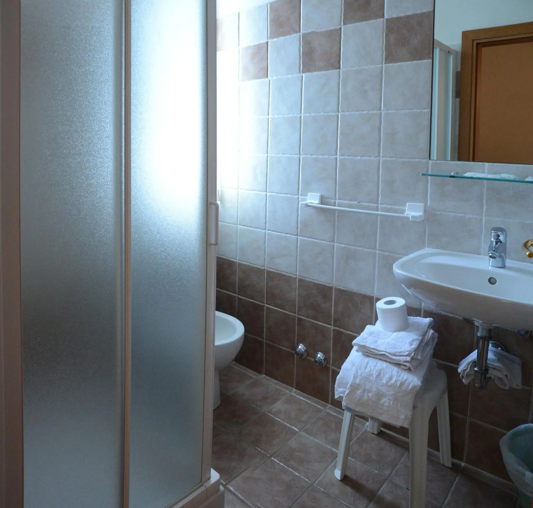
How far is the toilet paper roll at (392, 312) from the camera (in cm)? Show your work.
Edge pixels: (392, 296), (392, 332)
Physical span ≈ 13.2 cm
Span in the image = 332 − 296 = 36 px
Focal length ≈ 490 px
Distance from the camera = focal length × physical span ÷ span in the image = 490 × 13.2 ÷ 36 = 179.7 cm
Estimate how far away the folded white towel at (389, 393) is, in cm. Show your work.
Edge pixels: (335, 384), (422, 384)
Physical span ≈ 29.5 cm
Span in the image = 422 − 335 = 87 px
Distance from the camera = focal length × physical span ÷ span in the image = 490 × 29.5 ÷ 87 = 166.1 cm
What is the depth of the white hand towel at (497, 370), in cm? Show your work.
Edge pixels: (458, 366), (521, 373)
Physical span ≈ 22.7 cm
Span in the image = √((521 − 458)² + (373 − 366)²) = 63 px
Distance from the camera = focal length × physical span ÷ span in the image = 490 × 22.7 ÷ 63 = 176.6 cm
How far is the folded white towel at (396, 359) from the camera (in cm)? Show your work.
Edge pixels: (356, 350), (436, 334)
Physical span ≈ 28.6 cm
Span in the image = √((436 − 356)² + (350 − 334)²) = 82 px
Distance from the camera = focal length × physical span ÷ span in the image = 490 × 28.6 ÷ 82 = 170.9 cm
